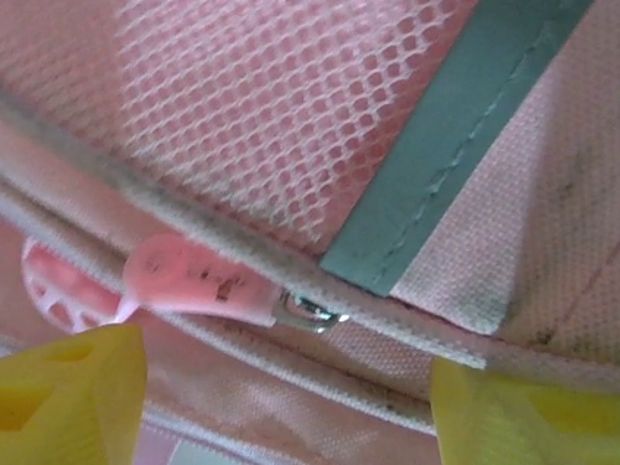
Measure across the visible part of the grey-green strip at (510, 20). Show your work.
Physical size ≈ 1.1 cm
Edge pixels: (480, 0), (556, 53)
Size in pixels = √((556 − 480)² + (53 − 0)²) = 93 px
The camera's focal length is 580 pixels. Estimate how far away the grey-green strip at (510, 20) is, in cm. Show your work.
Distance from the camera = focal length × physical size / size in pixels = 580 × 1.1 / 93 = 6.9 cm
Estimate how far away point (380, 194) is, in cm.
7.5
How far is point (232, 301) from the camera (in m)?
0.084
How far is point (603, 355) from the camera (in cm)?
7.1
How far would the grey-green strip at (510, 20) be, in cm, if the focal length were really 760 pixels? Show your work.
Distance from the camera = focal length × physical size / size in pixels = 760 × 1.1 / 93 = 9.0 cm
